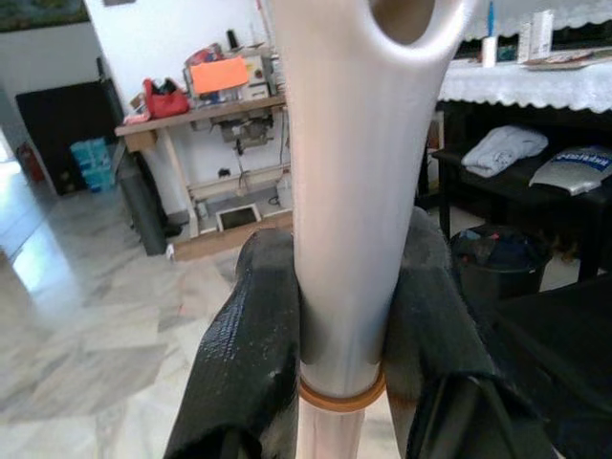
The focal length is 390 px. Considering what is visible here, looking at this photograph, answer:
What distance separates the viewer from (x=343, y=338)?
0.077 m

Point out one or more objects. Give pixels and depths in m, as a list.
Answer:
- handle (350, 190): 0.060 m

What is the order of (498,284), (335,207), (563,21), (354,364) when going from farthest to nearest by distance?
(563,21) > (498,284) > (354,364) > (335,207)

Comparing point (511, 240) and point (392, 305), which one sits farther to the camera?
point (511, 240)

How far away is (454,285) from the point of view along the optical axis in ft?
0.241

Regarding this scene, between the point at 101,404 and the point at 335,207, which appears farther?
the point at 101,404

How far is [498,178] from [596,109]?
312 millimetres

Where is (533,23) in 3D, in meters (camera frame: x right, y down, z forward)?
(0.675, -0.626, 1.185)

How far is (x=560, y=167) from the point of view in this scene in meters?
1.090

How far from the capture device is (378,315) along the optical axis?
7.5cm

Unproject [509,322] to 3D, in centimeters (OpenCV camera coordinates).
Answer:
(46.1, 22.3, 90.8)

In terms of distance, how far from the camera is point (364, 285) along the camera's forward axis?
6.9 cm

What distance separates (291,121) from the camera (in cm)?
6.2

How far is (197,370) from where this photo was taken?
0.203 feet

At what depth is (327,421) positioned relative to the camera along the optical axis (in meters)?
0.102

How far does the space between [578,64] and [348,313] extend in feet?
4.194

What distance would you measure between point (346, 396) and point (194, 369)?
4.1cm

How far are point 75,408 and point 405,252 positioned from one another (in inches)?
54.92
